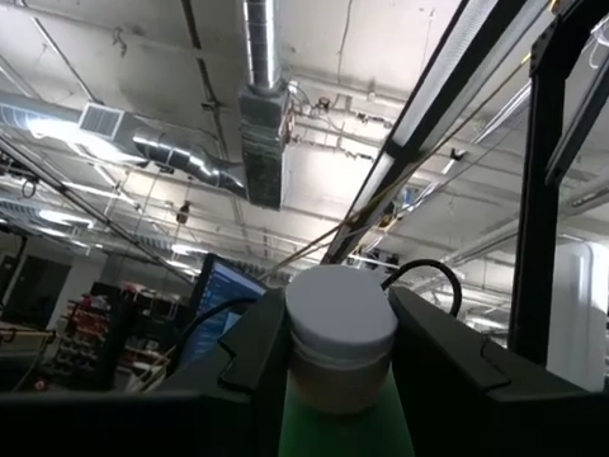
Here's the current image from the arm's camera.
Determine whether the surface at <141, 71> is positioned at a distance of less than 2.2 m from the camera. No
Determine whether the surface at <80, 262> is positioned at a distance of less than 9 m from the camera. Yes
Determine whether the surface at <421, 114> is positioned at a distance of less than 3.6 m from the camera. Yes
